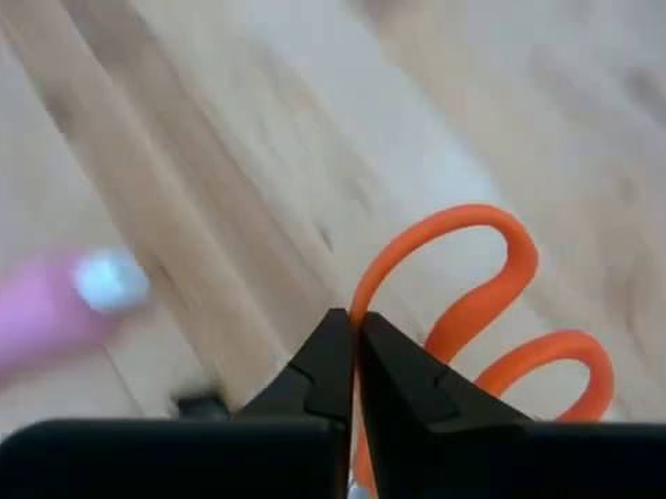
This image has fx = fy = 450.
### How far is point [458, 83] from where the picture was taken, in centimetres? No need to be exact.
23 centimetres

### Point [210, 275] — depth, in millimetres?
238 millimetres

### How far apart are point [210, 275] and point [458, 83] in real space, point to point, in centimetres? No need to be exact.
16 centimetres

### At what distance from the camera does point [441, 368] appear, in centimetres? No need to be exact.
8 centimetres

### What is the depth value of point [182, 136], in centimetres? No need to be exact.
25 centimetres

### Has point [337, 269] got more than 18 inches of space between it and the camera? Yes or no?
no

